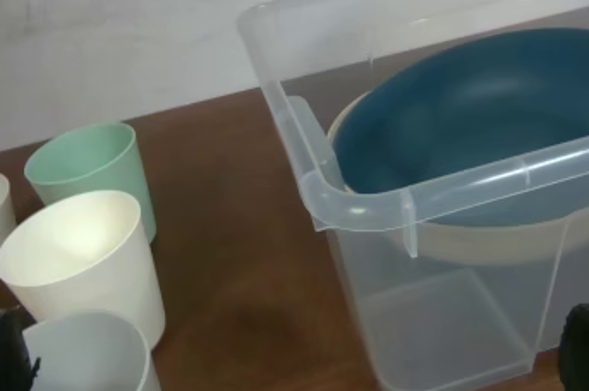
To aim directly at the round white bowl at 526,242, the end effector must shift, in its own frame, down.
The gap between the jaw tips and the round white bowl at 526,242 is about 15.3 centimeters.
